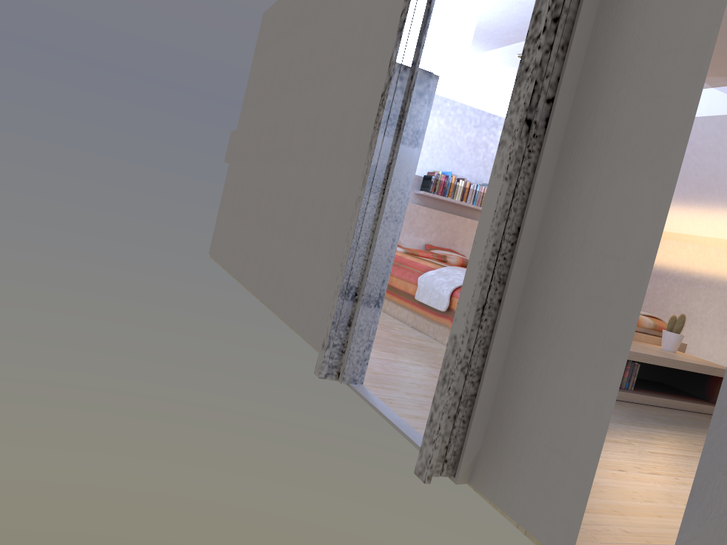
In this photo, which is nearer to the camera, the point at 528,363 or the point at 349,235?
the point at 528,363

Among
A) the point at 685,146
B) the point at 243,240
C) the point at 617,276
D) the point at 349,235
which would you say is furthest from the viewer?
the point at 243,240

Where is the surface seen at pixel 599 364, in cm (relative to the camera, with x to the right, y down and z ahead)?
(56, 22, 156)

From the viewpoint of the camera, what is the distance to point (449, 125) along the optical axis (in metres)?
7.25

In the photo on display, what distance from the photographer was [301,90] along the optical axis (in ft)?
14.8

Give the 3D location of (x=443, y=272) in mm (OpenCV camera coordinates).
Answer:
(573, 0, 4680)

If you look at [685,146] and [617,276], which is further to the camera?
[617,276]

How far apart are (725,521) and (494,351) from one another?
2.26 feet

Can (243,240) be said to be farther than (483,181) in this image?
No

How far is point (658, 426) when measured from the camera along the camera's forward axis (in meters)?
3.41

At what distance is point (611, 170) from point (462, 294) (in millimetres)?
508

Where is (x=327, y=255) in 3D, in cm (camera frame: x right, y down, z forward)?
(-19, -9, 340)

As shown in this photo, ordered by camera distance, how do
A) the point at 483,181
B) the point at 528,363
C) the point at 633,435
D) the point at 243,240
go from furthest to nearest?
the point at 483,181, the point at 243,240, the point at 633,435, the point at 528,363

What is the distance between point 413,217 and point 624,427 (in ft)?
14.0

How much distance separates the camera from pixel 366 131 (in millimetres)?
3241

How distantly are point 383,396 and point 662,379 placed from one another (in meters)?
2.98

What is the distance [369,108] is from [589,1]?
1.58 meters

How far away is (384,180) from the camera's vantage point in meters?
2.67

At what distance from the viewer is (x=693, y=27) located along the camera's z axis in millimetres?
1498

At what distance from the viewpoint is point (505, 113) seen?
7487 millimetres

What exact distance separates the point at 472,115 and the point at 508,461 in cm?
605

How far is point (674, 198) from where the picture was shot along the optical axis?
6.34m

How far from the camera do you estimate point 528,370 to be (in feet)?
5.86
